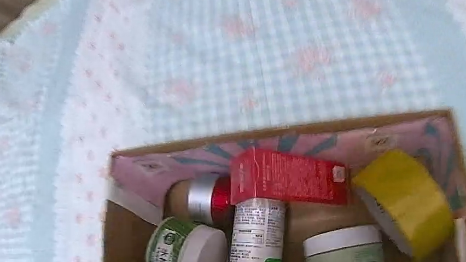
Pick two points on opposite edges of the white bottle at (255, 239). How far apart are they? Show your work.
Actual size: about 4.9 cm
Edge pixels: (231, 237), (284, 242)
Apparent size = sqrt((284 - 231)^2 + (242 - 237)^2) = 53 px
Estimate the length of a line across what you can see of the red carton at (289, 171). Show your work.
Actual size: about 4.0 cm
Edge pixels: (289, 153), (289, 202)
Apparent size = 202 - 153 = 49 px
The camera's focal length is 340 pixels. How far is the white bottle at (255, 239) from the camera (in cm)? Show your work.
Distance from the camera = focal length * actual size / apparent size = 340 * 4.9 / 53 = 31.4 cm
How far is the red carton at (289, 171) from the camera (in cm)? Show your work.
Distance from the camera = focal length * actual size / apparent size = 340 * 4.0 / 49 = 27.8 cm
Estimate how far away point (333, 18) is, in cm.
37.5
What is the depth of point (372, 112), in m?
0.333
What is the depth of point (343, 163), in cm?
29.5
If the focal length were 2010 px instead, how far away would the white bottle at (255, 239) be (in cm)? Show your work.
Distance from the camera = focal length * actual size / apparent size = 2010 * 4.9 / 53 = 185.8 cm
